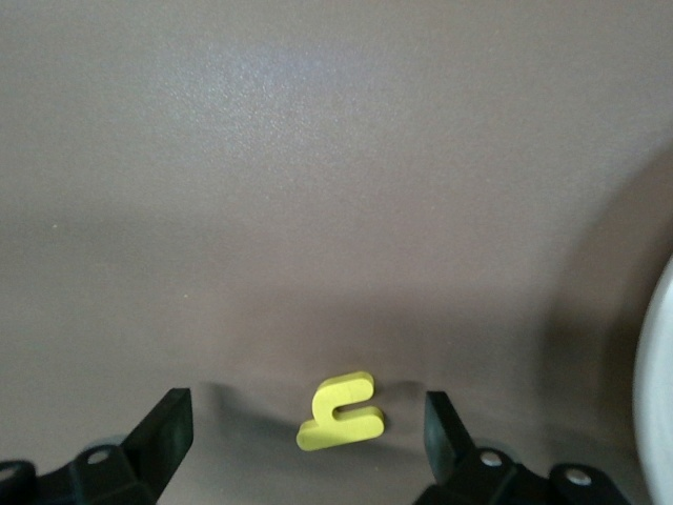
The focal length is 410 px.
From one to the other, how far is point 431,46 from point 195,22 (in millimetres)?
88

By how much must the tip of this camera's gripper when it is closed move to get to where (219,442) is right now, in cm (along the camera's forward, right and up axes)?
(0.0, -3.8, -1.7)

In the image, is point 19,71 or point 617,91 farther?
point 19,71

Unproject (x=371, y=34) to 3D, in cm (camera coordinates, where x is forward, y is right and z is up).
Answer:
(14.5, 1.2, 7.9)

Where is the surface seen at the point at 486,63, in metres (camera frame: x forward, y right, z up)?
(0.141, 0.052, 0.067)

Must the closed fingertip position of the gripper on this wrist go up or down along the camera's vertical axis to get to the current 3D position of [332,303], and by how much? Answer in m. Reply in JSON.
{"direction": "up", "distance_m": 0.041}

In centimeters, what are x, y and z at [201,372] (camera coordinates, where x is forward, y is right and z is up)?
(16.2, -5.5, -4.7)

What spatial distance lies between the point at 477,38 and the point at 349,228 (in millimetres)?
80

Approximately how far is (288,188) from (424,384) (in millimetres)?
89

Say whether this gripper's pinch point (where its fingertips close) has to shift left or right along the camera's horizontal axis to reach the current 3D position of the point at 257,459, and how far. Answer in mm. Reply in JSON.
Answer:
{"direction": "left", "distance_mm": 22}

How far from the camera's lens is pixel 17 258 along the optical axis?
0.167 m

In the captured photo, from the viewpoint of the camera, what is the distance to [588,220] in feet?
0.463

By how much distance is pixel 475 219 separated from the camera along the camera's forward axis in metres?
0.146

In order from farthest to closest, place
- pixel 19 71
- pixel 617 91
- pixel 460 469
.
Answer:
1. pixel 19 71
2. pixel 617 91
3. pixel 460 469

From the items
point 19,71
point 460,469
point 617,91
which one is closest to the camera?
point 460,469

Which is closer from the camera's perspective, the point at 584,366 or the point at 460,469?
the point at 460,469

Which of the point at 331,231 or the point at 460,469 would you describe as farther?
the point at 331,231

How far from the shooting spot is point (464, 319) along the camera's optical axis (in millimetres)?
149

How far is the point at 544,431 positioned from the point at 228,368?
12.1cm

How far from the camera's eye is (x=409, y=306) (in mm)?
151

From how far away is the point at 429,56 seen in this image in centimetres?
14.3

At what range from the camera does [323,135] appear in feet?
0.490

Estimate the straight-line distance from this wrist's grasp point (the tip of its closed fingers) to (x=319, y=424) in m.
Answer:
0.013

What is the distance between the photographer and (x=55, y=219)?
0.536 feet

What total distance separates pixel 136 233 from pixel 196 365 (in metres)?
0.058

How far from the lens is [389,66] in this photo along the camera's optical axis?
145 millimetres

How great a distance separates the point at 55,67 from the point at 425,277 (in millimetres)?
165
